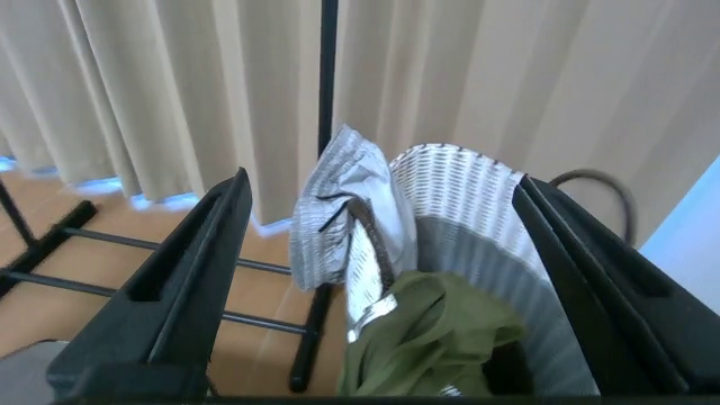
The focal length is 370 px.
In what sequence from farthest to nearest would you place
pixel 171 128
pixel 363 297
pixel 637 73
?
1. pixel 171 128
2. pixel 637 73
3. pixel 363 297

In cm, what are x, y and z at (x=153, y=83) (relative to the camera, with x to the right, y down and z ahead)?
(-47.5, -28.2, 84.5)

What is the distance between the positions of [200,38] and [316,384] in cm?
72.8

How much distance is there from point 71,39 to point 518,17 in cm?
93.1

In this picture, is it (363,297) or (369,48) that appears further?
(369,48)

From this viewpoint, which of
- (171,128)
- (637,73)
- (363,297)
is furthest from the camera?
(171,128)

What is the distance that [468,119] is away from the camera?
81.0cm

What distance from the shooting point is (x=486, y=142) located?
0.841 meters

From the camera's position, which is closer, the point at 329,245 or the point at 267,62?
the point at 329,245

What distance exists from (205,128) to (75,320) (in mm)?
492

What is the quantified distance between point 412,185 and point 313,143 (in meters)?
0.296

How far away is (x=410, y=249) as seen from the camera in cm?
46.9

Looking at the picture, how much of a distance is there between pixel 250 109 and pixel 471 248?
1.869ft

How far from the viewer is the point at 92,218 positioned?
0.966 m

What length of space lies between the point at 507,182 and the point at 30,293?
100.1 cm

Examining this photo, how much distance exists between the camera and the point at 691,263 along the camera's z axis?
689 mm

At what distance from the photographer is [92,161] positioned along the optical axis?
0.978m

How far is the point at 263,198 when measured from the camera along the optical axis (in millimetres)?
996

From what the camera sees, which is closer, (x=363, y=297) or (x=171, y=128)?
(x=363, y=297)

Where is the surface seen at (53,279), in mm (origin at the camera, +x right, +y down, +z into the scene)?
(-680, 165, 810)

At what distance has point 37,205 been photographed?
0.982 m

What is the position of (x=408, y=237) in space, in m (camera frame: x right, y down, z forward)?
(0.064, 0.042, 0.469)

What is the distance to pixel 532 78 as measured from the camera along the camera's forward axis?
29.29 inches
